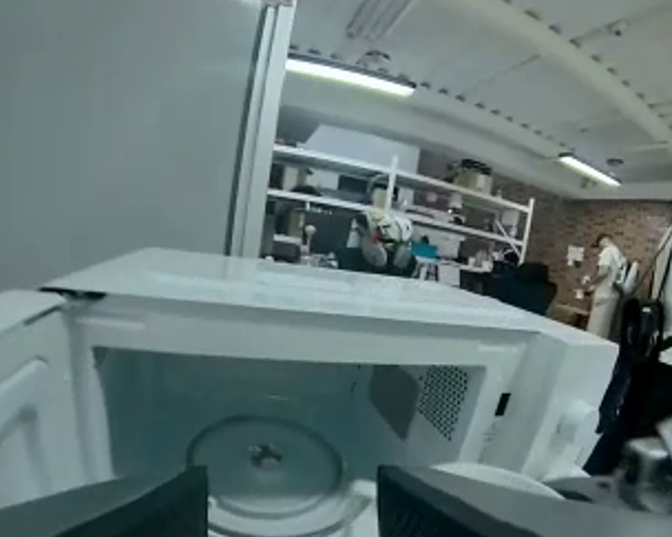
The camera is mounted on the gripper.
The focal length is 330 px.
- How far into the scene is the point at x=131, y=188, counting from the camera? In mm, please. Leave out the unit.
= 478
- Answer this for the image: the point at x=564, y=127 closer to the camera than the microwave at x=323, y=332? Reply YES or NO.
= NO.
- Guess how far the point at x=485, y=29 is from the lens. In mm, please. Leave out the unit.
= 2264
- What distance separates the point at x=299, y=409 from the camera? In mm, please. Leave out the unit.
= 436
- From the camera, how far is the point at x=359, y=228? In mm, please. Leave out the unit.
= 2006
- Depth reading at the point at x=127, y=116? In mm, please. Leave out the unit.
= 458
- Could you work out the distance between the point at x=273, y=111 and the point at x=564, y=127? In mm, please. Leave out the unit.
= 4276
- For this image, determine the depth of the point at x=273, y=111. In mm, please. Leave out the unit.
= 548
